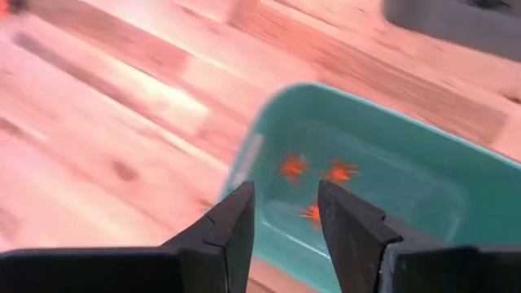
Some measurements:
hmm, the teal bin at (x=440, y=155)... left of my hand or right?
right

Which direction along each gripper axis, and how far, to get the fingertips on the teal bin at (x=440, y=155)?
12.9 cm right; 2.4 cm down; 9.8 cm forward

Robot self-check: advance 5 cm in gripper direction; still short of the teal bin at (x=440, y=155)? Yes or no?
yes

